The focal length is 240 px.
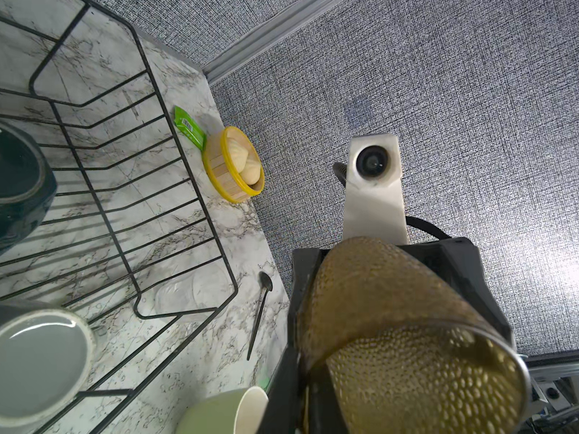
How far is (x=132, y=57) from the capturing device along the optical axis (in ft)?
1.410

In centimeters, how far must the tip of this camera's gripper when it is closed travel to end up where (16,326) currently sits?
14.2

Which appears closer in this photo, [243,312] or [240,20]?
[243,312]

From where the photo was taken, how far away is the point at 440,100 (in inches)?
22.27

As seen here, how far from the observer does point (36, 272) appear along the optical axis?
0.232 m

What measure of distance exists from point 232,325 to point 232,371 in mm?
73

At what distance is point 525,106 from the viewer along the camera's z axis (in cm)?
52.1

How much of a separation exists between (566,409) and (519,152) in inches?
21.99

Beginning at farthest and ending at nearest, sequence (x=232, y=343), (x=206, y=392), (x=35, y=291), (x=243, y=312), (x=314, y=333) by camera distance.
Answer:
(x=243, y=312), (x=232, y=343), (x=206, y=392), (x=35, y=291), (x=314, y=333)

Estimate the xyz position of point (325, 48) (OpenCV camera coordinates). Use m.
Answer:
(0.094, -0.400, 0.620)

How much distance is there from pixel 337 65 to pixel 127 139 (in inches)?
19.95

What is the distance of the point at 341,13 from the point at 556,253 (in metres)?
0.743

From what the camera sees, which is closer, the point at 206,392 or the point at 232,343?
the point at 206,392

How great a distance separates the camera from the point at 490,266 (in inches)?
23.29

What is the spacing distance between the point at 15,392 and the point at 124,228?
9.08 inches

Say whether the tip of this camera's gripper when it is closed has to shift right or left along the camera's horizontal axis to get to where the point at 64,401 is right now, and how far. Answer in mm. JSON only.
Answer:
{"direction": "left", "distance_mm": 127}

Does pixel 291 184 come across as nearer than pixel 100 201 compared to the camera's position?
No

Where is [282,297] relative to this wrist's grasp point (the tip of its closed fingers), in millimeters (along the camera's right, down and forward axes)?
(-20, 159, 582)

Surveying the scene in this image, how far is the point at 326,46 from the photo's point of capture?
0.618 meters

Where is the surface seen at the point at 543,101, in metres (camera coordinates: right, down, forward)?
(0.549, -0.233, 0.510)

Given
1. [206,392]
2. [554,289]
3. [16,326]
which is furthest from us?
[554,289]

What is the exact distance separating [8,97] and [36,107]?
0.80 inches

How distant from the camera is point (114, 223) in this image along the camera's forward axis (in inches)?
12.34

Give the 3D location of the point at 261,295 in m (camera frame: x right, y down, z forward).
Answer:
(-0.067, 0.179, 0.586)

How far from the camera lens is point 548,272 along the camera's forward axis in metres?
0.560

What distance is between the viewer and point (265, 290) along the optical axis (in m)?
0.605

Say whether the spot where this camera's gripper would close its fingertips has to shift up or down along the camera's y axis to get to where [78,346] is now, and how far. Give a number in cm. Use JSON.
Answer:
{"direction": "down", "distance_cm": 2.1}
